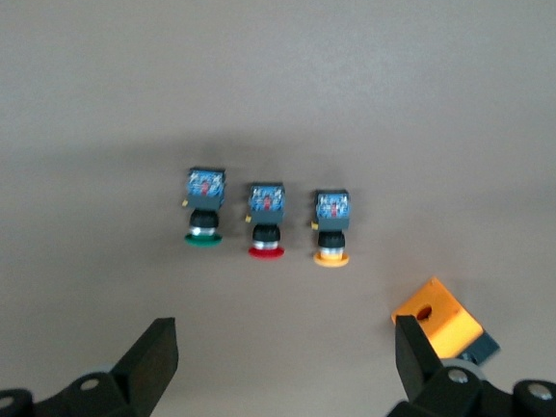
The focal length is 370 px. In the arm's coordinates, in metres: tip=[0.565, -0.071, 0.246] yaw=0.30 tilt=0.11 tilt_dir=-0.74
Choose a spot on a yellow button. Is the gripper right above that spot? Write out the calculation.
Yellow button: at (331, 229)
Going straight down, the gripper lands at: (285, 200)
Gap right in the picture ≈ 0.048 m
Gap up in the picture ≈ -0.032 m
Picture right, in the arm's axes = (cos(yaw), sin(yaw)) = (cos(0.30), sin(0.30)) = (0.955, 0.296)
Picture up, in the arm's axes = (-sin(yaw), cos(yaw)) = (-0.296, 0.955)
Move = gap right × picture right + gap up × picture up = 0.048 × (0.955, 0.296) + (-0.032) × (-0.296, 0.955) = (0.055, -0.016) m
Target = tip + move = (0.565, -0.071) + (0.055, -0.016) = (0.620, -0.087) m
Distance to move = √(0.055² + (-0.016)²) = 0.057 m
Lined up (within 0.02 m)? 0.057 ≥ 0.02, so no
